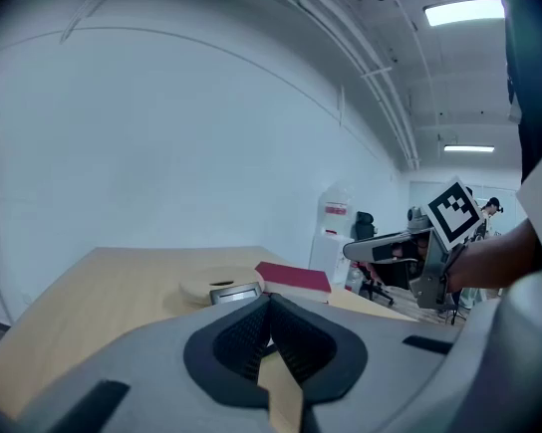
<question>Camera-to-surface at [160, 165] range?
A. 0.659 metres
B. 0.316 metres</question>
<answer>A</answer>
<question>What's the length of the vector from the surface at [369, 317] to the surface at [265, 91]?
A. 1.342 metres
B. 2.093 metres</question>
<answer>A</answer>
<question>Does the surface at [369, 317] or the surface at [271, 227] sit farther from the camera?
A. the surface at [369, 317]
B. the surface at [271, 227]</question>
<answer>B</answer>
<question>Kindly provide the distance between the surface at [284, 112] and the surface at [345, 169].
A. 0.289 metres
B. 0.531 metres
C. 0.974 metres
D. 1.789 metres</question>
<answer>C</answer>
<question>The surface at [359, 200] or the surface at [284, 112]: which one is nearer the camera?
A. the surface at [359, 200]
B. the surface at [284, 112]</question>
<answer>B</answer>
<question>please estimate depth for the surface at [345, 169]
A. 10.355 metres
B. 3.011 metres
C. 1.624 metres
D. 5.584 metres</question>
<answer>C</answer>
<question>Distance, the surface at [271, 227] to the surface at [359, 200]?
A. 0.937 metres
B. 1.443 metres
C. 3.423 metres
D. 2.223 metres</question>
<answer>B</answer>
